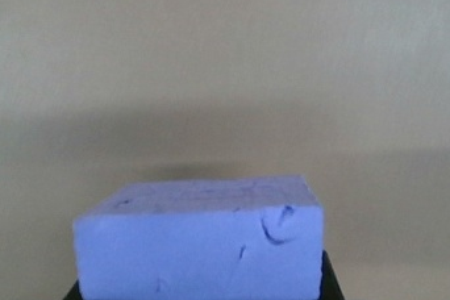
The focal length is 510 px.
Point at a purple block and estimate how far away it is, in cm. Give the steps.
Position in the image: (199, 273)
Endpoints: (80, 287), (319, 287)
Size in pixels = 319 - 80 = 239 px
Actual size ≈ 5.9 cm
Distance from the camera = focal length × actual size / size in pixels = 510 × 5.9 / 239 = 12.6 cm
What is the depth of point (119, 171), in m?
0.29
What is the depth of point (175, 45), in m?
0.29
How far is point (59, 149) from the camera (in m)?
0.30
